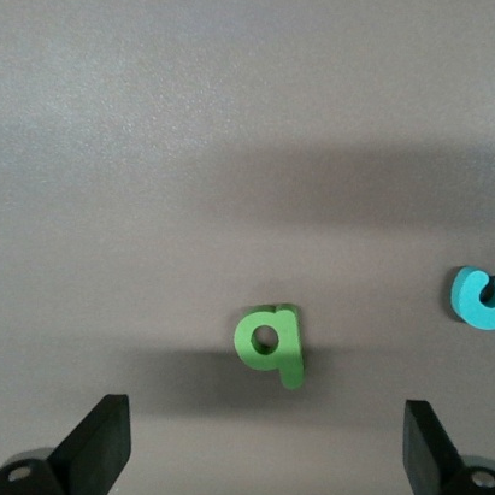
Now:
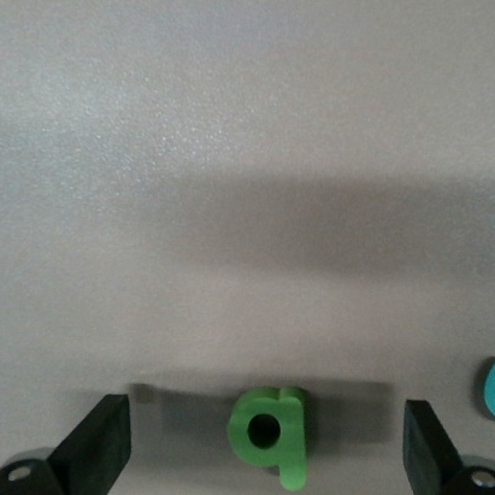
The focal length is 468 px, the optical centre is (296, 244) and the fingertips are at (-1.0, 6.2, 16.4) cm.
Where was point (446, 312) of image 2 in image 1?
[419, 241]
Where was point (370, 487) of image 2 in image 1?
[359, 384]
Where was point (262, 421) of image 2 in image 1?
[263, 331]
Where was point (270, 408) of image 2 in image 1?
[269, 320]
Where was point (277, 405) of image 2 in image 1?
[275, 317]
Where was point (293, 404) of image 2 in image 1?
[288, 316]
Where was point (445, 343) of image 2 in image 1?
[414, 258]
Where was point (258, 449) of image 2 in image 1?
[260, 355]
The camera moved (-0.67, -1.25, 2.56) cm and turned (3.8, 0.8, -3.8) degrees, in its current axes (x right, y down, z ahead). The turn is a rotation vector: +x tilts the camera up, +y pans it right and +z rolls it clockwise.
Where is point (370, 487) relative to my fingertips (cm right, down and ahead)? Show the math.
Match in image 1: (359, 384)
Lens distortion: small
Without the rotation = (359, 384) rotated by (-3.8, -0.8, 3.8) degrees = (343, 422)
Parallax in y = 422 - 487 = -65 px
Pixels from centre = 422 - 244 = 178 px
Depth = (focal length × move down - pixels from centre × move ahead) / parallax = (468 × (-1.25) - 178 × 2.56) / (-65) = (-585 - 455.68) / (-65) = -1040.68 / (-65) = 16.0 cm
Right of the camera = (x - centre x) × depth / focal length = (370 - 296) × 16.0 / 468 = 2.5 cm
Down from the camera = (y - centre y) × depth / focal length = (487 - 244) × 16.0 / 468 = 8.3 cm
From the fingertips = (right, down, depth) - fingertips = (2.5, 8.3, 16.0) - (-1.0, 6.2, 16.4) = (3.5, 2.1, -0.4) cm
Between the fingers? no
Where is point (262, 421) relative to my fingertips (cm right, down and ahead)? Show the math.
Match in image 1: (263, 331)
Lens distortion: small
Without the rotation = (263, 331) rotated by (-3.8, -0.8, 3.8) degrees = (249, 361)
Parallax in y = 361 - 421 = -60 px
Pixels from centre = 361 - 244 = 117 px
Depth = (focal length × move down - pixels from centre × move ahead) / parallax = (468 × (-1.25) - 117 × 2.56) / (-60) = (-585 - 299.52) / (-60) = -884.52 / (-60) = 14.7 cm
Right of the camera = (x - centre x) × depth / focal length = (262 - 296) × 14.7 / 468 = -1.1 cm
Down from the camera = (y - centre y) × depth / focal length = (421 - 244) × 14.7 / 468 = 5.6 cm
From the fingertips = (right, down, depth) - fingertips = (-1.1, 5.6, 14.7) - (-1.0, 6.2, 16.4) = (-0.1, -0.6, -1.7) cm
Between the fingers? yes
